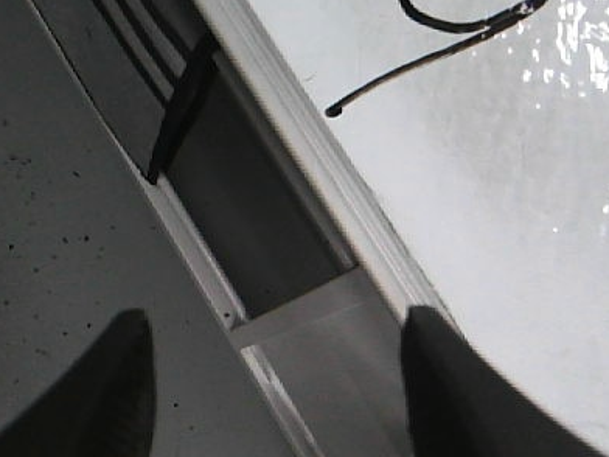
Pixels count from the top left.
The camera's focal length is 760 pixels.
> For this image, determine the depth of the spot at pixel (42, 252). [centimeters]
Depth: 106.5 centimeters.
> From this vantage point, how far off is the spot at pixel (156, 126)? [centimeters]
I'd say 57.0 centimeters.
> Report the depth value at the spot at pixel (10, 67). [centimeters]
Close to 111.5 centimeters.
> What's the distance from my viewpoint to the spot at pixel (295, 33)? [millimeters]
It's about 308 millimeters away.
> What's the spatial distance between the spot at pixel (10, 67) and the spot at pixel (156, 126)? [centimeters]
About 65.7 centimeters, straight-line.
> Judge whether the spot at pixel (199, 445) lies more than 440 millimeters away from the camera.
yes
